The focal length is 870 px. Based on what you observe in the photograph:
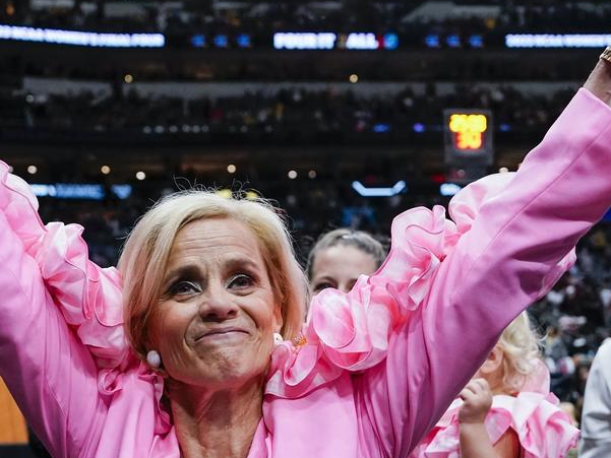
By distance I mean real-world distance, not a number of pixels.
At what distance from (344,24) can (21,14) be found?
32.3 feet

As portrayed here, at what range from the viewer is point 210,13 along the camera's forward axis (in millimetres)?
28161

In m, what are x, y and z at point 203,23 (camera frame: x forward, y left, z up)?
(27.25, 3.16, 6.36)

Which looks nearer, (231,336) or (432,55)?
(231,336)

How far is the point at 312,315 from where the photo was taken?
143 centimetres

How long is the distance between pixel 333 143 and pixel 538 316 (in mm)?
12491

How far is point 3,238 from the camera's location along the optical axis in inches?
51.1

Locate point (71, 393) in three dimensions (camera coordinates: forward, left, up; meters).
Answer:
(1.39, 0.38, -0.27)

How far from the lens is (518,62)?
1177 inches

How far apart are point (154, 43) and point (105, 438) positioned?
26.3 metres

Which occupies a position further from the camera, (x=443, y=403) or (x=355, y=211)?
(x=355, y=211)

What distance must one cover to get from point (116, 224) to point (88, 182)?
5.31 m

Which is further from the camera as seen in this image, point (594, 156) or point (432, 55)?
point (432, 55)

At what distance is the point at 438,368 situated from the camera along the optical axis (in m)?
1.33

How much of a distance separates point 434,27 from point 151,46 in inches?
345

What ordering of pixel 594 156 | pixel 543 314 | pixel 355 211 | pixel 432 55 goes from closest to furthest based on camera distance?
1. pixel 594 156
2. pixel 543 314
3. pixel 355 211
4. pixel 432 55

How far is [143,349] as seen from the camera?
1.50m

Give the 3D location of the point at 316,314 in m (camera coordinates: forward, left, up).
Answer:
(1.43, -0.02, -0.14)

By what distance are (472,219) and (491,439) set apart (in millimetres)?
722

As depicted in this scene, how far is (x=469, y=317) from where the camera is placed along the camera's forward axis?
1283 mm

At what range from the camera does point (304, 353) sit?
1.43 metres

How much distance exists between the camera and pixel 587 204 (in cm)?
126

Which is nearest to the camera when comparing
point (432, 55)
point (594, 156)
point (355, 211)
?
point (594, 156)
